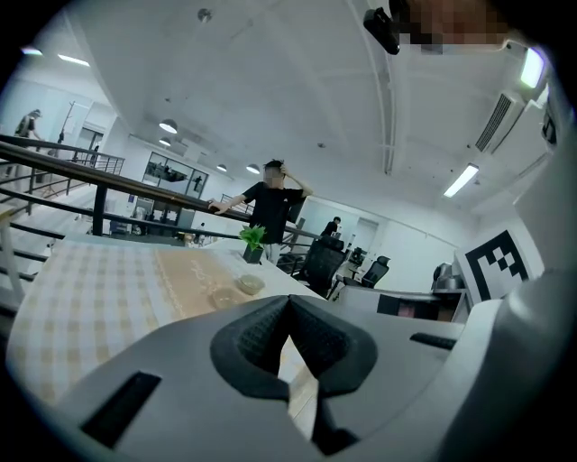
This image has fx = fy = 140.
1. Is the surface at column 221, row 272 more distant from the camera than 1 ft? Return a boolean.
True
2. Which has more distance from the camera: the surface at column 396, row 135 or the surface at column 263, row 296? Answer in a sentence.
Of the surface at column 263, row 296 and the surface at column 396, row 135, the more distant from the viewpoint is the surface at column 396, row 135.
3. nearer the camera? the surface at column 251, row 264 or the surface at column 305, row 126
Answer in a sentence.
In this photo, of the surface at column 251, row 264 and the surface at column 305, row 126, the one closer to the camera is the surface at column 251, row 264.
4. What's the depth of the surface at column 293, row 109 in this frame (feet)? Answer in a sentence.
The camera is separated from the surface at column 293, row 109 by 8.2 ft.
5. Give me the range from the camera to the surface at column 315, row 261. Answer in feet. Answer in a sentence.
The range from the camera to the surface at column 315, row 261 is 6.4 ft.
6. How far is the surface at column 305, row 126 from the surface at column 221, row 272 (feet)? Answer in a sentence.
A straight line from the surface at column 305, row 126 to the surface at column 221, row 272 would be 12.2 ft long.
